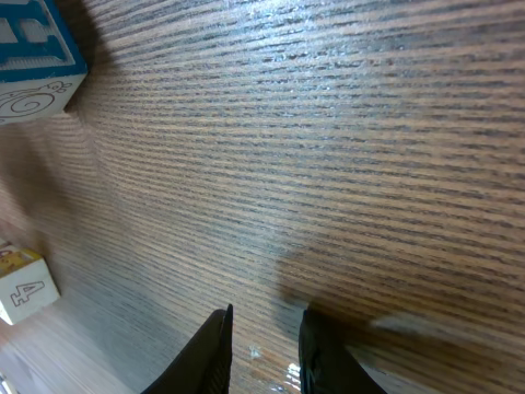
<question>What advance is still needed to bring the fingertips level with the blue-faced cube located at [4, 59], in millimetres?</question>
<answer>Approximately 29 millimetres.</answer>
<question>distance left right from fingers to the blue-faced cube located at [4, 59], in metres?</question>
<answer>0.071 metres to the left.</answer>
